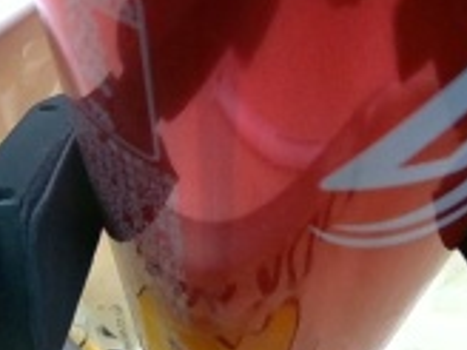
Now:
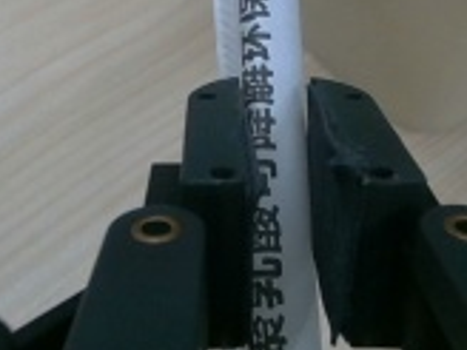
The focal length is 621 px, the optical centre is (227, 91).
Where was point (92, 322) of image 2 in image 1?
on the gripper
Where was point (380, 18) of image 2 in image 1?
out of view
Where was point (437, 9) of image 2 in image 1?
out of view
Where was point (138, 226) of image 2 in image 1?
on the gripper
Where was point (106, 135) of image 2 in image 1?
out of view
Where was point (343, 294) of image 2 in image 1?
on the gripper
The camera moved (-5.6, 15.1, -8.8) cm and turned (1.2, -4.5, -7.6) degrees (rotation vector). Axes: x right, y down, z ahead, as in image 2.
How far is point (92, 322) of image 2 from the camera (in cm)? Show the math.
In image 1: it moves with the camera, so can't triangulate
Depth by eye ≈ 5.7 cm
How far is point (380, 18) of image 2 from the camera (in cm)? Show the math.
In image 1: out of view, so can't triangulate
Depth by eye ≈ 23.5 cm
